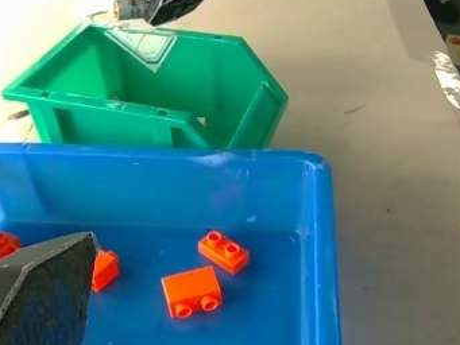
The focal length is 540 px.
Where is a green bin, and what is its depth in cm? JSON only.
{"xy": [115, 85], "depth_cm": 43.9}
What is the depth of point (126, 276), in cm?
31.7
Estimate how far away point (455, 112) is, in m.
0.436
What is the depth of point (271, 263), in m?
0.319
